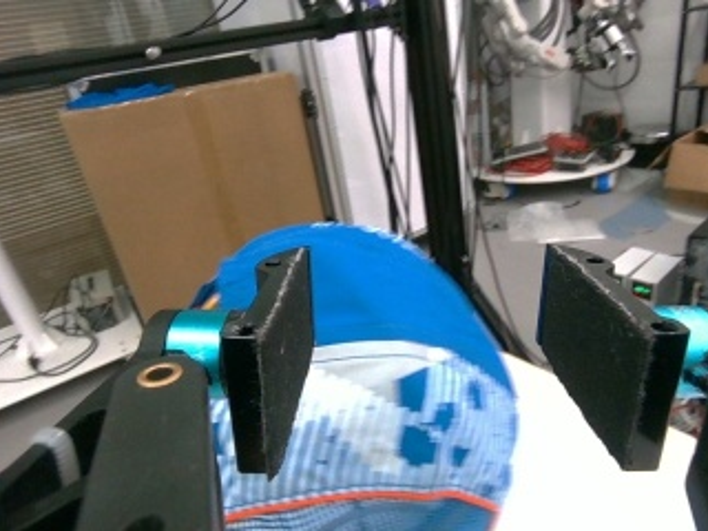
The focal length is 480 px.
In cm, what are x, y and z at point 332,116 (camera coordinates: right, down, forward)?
(-7.2, -53.1, 171.3)

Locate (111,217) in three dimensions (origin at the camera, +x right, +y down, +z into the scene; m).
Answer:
(-0.753, -0.149, 1.535)

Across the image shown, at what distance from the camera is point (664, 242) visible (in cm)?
198.1

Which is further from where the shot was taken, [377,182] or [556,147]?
[556,147]

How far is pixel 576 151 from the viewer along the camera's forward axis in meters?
2.582

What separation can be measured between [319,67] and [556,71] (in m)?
1.514

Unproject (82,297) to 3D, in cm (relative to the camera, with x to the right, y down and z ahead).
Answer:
(-105.8, 12.5, 193.1)

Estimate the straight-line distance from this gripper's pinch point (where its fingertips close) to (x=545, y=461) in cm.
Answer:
33.2

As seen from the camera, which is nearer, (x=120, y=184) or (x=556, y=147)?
(x=120, y=184)

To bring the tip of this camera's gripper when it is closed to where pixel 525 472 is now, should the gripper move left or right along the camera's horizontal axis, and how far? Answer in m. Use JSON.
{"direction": "right", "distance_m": 0.120}

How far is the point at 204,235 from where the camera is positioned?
1687 mm

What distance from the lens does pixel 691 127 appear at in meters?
2.732

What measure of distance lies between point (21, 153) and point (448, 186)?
1.559 m

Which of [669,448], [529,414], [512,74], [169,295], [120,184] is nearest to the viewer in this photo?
[669,448]

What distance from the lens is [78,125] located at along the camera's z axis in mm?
1406

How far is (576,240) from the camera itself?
7.029 feet

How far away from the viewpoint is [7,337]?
193.2 centimetres

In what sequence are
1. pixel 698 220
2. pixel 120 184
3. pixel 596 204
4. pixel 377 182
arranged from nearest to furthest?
1. pixel 120 184
2. pixel 377 182
3. pixel 698 220
4. pixel 596 204

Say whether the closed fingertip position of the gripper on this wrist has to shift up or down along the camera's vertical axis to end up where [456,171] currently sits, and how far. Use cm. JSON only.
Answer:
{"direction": "up", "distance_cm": 25.5}

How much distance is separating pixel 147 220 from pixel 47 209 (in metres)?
0.599

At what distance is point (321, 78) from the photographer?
5.441 feet

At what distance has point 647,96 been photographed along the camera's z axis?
2.806 metres

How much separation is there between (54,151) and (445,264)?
151.9 centimetres

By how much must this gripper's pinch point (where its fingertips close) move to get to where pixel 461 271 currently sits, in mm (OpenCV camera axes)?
(295, 9, 1262)

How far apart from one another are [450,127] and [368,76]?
276 millimetres

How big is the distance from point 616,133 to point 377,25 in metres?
2.329

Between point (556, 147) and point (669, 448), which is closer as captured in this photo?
point (669, 448)
